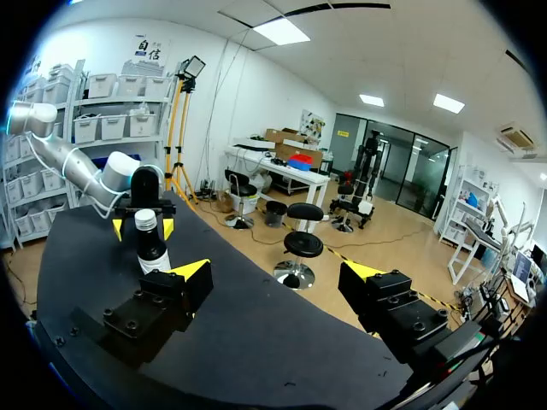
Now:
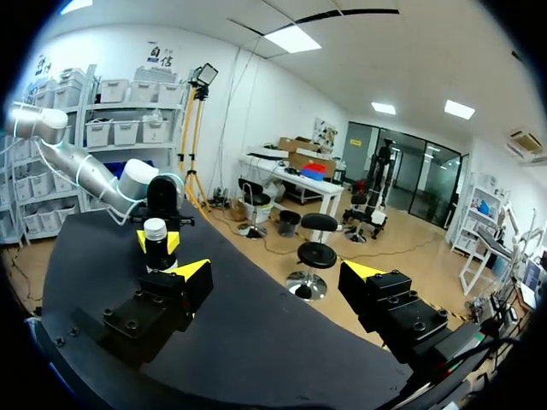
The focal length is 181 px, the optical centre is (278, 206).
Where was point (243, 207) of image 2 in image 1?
[229, 198]
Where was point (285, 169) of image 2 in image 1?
[272, 160]
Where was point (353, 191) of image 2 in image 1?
[340, 182]
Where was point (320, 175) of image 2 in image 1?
[307, 166]
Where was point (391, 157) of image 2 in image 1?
[379, 148]
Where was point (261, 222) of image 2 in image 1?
[248, 213]
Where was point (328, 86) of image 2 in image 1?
[316, 78]
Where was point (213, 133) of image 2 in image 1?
[199, 125]
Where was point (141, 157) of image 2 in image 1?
[128, 151]
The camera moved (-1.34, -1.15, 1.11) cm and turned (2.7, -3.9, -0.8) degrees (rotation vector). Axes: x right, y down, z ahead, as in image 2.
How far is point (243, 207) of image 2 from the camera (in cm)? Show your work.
In image 1: (229, 198)
Lens distortion: small
With the camera's turn undone = (229, 198) rotated by (-2.7, 3.9, 0.8) degrees = (242, 206)
Disparity in x = 242 - 243 = -1 px, too small to triangulate
Depth by eye ≈ 227.9 cm
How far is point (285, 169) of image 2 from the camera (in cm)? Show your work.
In image 1: (272, 160)
Lens distortion: small
With the camera's turn undone = (272, 160) rotated by (-2.7, 3.9, 0.8) degrees = (285, 169)
Disparity in x = 285 - 285 = 0 px, too small to triangulate
Depth by eye ≈ 211.9 cm
